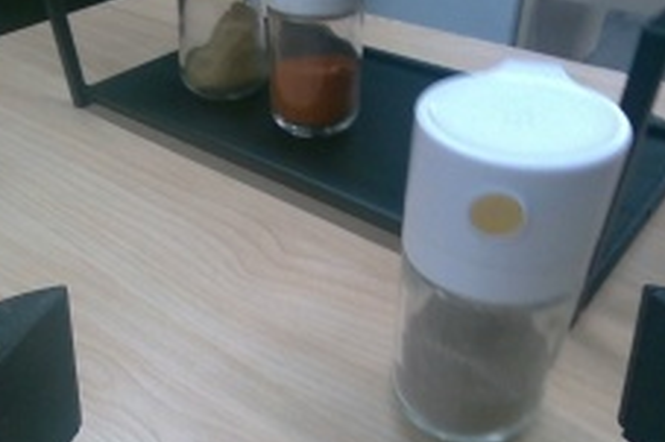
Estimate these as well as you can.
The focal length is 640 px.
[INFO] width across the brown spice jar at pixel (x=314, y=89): 56 millimeters
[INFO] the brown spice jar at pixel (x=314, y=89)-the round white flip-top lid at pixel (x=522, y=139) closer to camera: the round white flip-top lid
